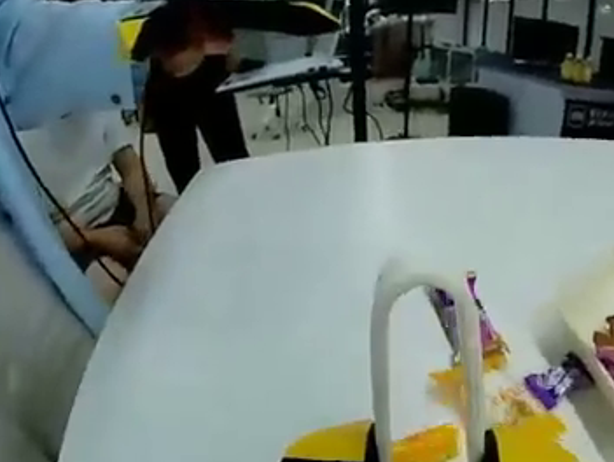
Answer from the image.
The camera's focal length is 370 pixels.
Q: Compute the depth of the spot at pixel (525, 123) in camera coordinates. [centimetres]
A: 202.0 cm.
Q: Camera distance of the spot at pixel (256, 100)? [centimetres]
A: 447.7 cm.
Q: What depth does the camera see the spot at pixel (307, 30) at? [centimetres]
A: 27.0 cm.
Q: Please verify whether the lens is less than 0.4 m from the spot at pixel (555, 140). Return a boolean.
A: False
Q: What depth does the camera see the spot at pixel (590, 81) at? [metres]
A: 1.629 m.
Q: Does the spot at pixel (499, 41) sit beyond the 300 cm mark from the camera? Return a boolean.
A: True
